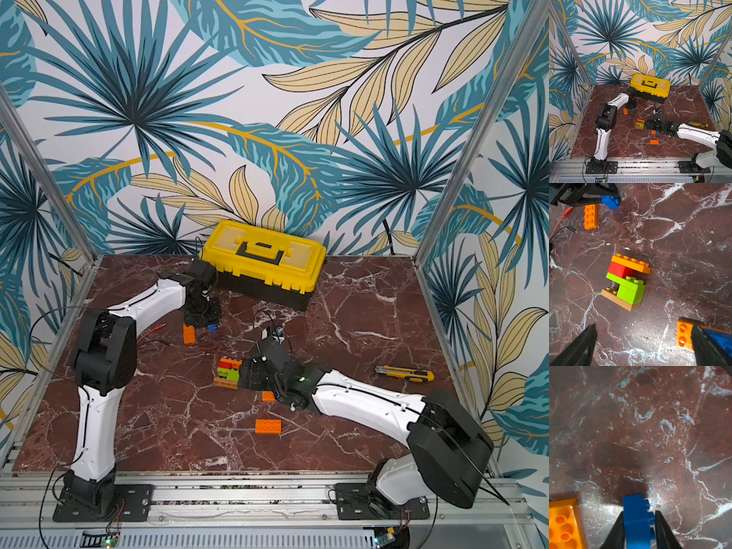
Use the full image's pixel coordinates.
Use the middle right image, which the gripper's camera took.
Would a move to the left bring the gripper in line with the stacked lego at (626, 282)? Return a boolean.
true

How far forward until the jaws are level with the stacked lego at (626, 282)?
91 millimetres

